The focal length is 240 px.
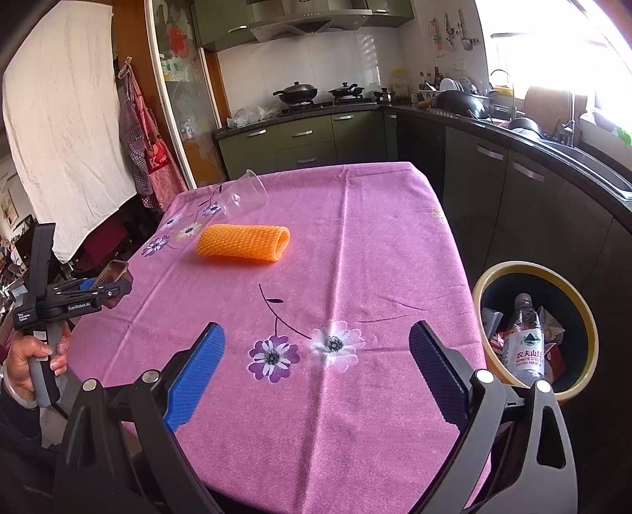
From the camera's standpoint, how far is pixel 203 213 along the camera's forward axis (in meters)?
0.51

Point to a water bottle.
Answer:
[527,340]

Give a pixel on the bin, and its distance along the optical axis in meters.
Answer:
[486,285], 0.275 meters

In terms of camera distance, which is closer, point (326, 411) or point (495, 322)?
point (326, 411)

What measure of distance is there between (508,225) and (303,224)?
682 millimetres

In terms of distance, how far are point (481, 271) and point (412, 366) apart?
2.865ft

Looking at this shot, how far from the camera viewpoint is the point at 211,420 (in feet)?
0.52

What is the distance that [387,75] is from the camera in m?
1.73

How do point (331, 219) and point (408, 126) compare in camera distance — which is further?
point (408, 126)

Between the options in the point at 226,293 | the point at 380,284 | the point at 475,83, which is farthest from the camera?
the point at 475,83

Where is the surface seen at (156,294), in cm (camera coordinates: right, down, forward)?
(-23.3, 5.0, 30.3)

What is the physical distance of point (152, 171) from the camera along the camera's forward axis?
109.8 centimetres

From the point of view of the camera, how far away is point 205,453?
13.4 centimetres

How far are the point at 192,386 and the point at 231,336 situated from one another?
16.0 cm

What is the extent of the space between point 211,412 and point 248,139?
6.059 feet

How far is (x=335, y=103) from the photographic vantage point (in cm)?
166.0

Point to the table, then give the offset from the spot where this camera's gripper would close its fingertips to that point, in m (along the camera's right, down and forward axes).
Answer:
[356, 245], offset (0.054, -0.056, 0.182)

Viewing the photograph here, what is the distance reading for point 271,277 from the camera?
29.1 centimetres

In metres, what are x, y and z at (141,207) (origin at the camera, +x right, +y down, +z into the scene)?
(-1.225, -0.375, 1.385)

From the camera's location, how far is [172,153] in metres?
1.12
